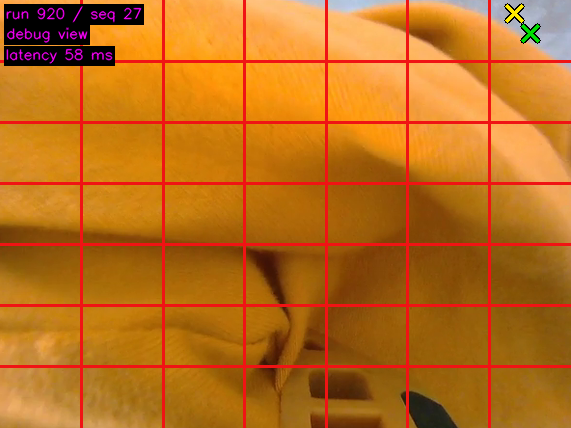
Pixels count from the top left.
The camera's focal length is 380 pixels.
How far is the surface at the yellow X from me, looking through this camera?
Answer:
0.242 m.
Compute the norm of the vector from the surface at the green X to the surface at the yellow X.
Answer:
0.017 m.
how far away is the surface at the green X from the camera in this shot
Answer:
0.236 m.
